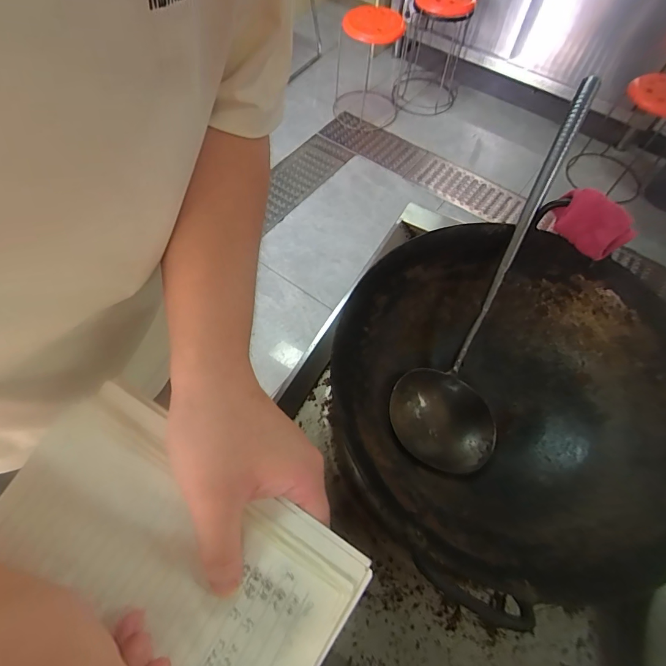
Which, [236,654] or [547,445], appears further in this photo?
[547,445]

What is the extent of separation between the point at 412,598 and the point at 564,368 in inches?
13.50

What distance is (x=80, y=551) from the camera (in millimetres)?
212

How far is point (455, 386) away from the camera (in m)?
0.470

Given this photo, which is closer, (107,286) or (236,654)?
(236,654)

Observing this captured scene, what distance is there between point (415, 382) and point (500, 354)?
0.150 meters

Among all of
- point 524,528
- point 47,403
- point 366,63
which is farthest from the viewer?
point 366,63

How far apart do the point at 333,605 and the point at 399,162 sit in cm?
201.6

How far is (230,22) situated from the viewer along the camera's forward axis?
0.217 meters

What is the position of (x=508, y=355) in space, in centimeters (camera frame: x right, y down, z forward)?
(24.6, 3.2, 53.1)

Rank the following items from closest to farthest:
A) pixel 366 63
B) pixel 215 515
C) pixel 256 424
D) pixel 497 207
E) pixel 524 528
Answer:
pixel 215 515 → pixel 256 424 → pixel 524 528 → pixel 497 207 → pixel 366 63

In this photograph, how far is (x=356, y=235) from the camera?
1671mm

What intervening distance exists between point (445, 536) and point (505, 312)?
31.3 cm

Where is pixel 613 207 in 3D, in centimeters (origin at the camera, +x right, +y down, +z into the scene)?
(32.3, -14.4, 43.7)

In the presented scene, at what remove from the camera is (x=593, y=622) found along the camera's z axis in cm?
40.7

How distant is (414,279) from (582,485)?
0.998 feet

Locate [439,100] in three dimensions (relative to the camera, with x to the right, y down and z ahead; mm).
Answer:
(582, -1266, 2068)

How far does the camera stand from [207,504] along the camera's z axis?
0.194 meters

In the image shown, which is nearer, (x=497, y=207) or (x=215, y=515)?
(x=215, y=515)

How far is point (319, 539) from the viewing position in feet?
0.708

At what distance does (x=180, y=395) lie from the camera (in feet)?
0.707

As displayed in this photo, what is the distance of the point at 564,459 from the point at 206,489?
43.6cm

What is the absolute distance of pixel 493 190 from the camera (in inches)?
73.62
